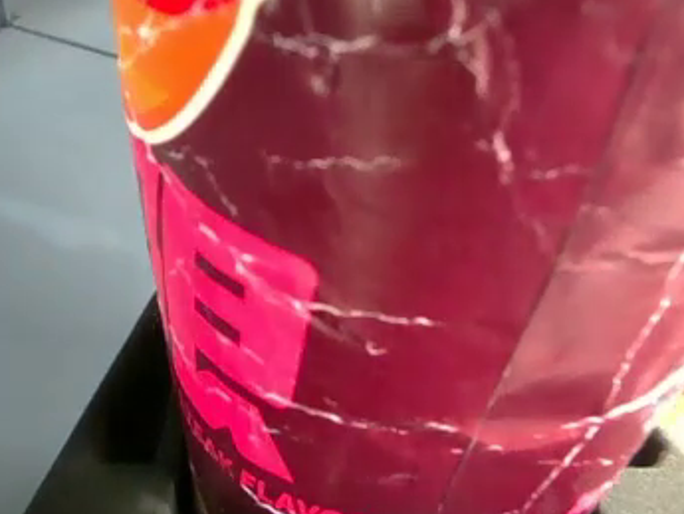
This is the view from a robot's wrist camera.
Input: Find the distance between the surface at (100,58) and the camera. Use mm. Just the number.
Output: 293
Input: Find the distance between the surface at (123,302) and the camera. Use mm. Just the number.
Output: 200
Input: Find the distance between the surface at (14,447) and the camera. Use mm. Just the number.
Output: 156
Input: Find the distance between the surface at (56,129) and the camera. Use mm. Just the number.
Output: 250
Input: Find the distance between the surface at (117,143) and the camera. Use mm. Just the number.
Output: 254
